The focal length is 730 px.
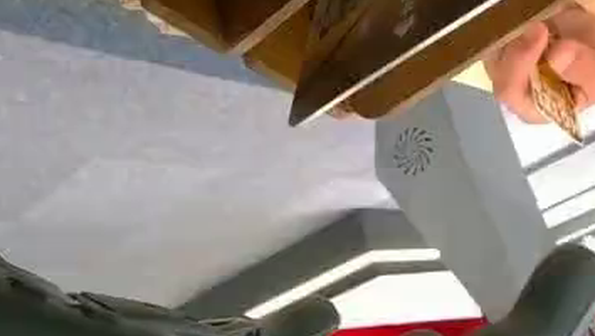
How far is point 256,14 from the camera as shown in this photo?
151mm

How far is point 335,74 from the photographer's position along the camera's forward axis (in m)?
0.118

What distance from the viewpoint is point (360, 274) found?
2687 millimetres

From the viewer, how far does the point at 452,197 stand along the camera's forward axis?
1.175 m

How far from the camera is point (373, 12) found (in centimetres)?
11.7

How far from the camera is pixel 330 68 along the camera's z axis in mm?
120

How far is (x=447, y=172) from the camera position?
3.902ft
